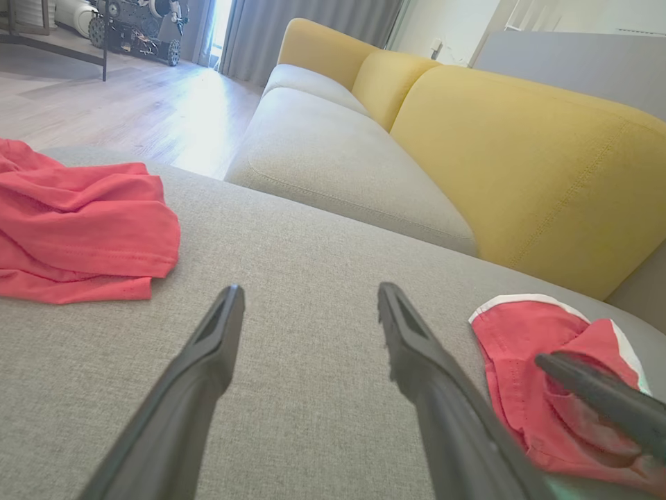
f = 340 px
How far away from the viewer does the point at (653, 360) sit?
A. 459 millimetres B. 1259 millimetres C. 760 millimetres D. 277 millimetres
A
Depth estimate for the point at (5, 187), please.
A. 194 millimetres B. 40 millimetres C. 89 millimetres D. 424 millimetres
A
How far off is the point at (103, 72) from whoever took this picture?
A. 1960 millimetres B. 1344 millimetres
A
Which of the two, the point at (186, 447) or the point at (334, 369), is further from the camera?
A. the point at (186, 447) B. the point at (334, 369)
B
The point at (526, 77) or the point at (214, 223): which one is farther away from the camera?
A. the point at (214, 223) B. the point at (526, 77)
B
How long would a straight line from the point at (186, 447) to the point at (5, 187) be?
A. 351 millimetres B. 236 millimetres
B
